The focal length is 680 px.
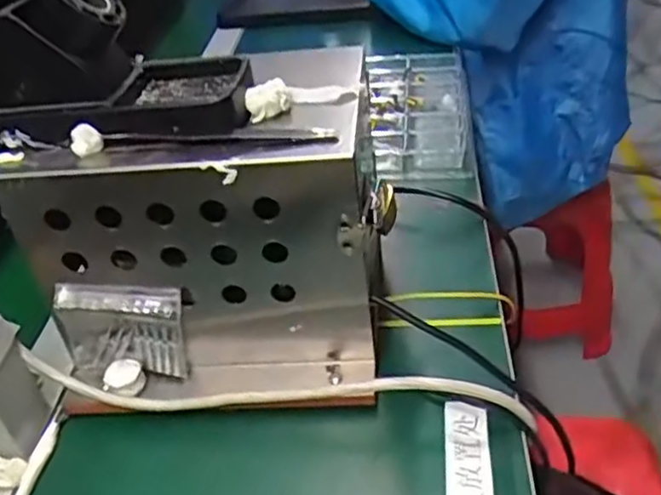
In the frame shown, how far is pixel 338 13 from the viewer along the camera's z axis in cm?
102.9

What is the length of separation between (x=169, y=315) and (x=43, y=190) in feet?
0.331

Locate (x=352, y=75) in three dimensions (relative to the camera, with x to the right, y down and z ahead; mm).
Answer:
(14, -111, 442)

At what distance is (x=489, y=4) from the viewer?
2.642ft

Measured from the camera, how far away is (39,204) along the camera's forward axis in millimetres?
388

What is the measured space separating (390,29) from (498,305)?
583 mm

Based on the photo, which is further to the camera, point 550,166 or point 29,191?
point 550,166

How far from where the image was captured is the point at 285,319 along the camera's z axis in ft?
1.502

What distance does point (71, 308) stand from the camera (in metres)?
0.421

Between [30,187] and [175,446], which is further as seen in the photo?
[175,446]

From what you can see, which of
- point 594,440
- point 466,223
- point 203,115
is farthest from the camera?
point 594,440

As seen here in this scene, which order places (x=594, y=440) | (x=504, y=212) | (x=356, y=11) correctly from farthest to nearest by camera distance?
(x=504, y=212)
(x=356, y=11)
(x=594, y=440)

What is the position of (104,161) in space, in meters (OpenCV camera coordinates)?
(-0.126, -0.048, 0.389)

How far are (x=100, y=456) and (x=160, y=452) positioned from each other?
3.7 centimetres

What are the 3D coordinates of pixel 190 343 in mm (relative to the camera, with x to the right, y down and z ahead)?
(-93, 63, 458)

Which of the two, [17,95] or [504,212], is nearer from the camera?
[17,95]

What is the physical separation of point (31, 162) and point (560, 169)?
877 mm

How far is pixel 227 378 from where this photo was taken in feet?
1.467

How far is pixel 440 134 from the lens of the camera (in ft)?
2.173

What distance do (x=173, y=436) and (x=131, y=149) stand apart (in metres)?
0.180

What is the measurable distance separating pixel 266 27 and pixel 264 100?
2.402ft

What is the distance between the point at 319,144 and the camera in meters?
0.369

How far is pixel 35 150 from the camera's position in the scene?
39.8 centimetres
